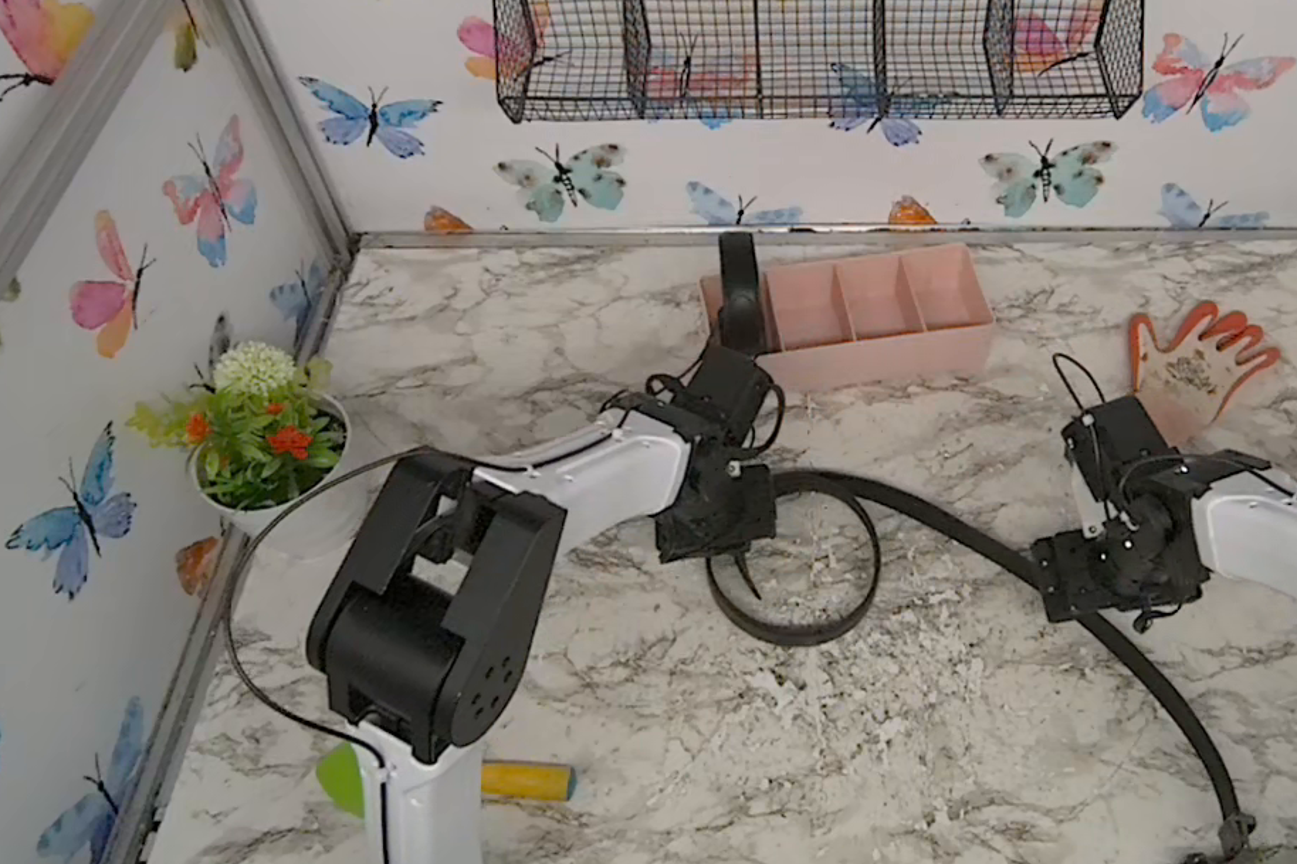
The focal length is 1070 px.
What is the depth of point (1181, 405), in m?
1.08
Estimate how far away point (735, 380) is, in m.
0.82
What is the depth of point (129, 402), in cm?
91.5
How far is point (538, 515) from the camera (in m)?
0.53
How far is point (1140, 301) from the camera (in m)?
1.18
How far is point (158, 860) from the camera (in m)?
0.82
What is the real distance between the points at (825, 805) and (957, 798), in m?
0.10
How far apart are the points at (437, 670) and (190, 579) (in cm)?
62.7
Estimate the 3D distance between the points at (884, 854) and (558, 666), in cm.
31.1
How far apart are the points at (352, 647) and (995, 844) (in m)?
0.53
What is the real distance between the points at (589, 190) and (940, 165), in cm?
40.4
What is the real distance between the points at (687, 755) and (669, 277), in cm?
52.5
